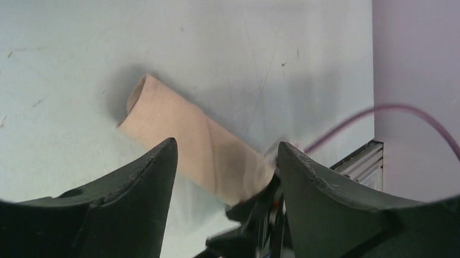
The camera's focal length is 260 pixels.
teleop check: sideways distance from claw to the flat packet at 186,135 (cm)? Left: 5.2 cm
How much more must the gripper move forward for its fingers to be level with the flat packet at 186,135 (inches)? 4.0 in
